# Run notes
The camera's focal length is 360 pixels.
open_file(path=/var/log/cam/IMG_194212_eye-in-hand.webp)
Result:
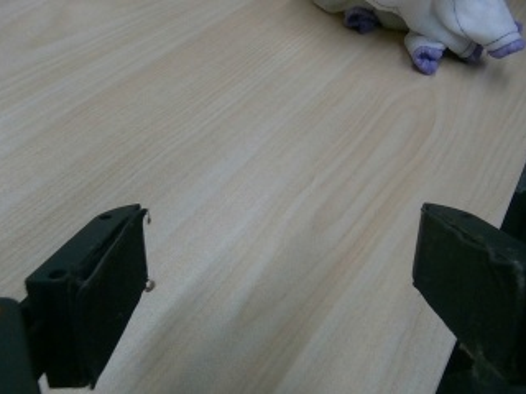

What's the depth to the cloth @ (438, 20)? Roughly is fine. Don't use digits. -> nine inches
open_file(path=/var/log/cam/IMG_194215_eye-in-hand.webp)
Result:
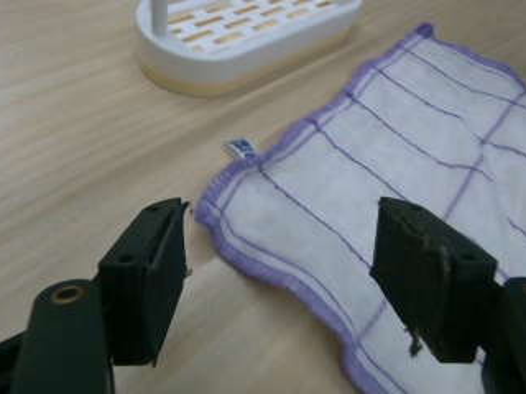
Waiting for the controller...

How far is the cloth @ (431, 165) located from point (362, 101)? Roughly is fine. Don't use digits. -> two inches
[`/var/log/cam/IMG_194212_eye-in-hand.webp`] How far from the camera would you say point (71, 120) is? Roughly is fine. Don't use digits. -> six inches
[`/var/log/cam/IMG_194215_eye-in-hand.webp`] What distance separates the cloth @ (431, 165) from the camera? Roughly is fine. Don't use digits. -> eight inches
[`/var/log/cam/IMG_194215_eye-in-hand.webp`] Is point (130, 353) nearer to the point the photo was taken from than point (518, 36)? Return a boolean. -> true
